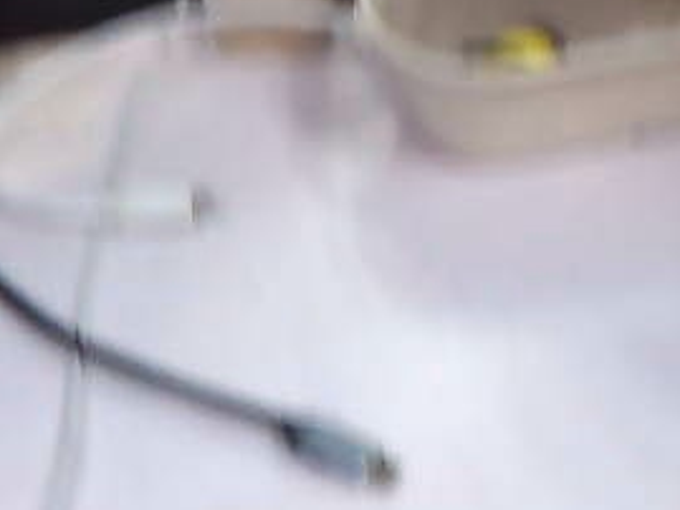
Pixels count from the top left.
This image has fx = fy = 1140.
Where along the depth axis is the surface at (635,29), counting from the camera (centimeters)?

48.4 centimeters

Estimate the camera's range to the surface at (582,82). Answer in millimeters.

391 millimeters

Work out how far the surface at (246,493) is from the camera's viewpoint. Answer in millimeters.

300 millimeters

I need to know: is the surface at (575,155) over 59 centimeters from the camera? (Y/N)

N

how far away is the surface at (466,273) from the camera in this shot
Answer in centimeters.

36.7 centimeters

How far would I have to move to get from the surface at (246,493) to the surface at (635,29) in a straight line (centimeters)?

28.7 centimeters

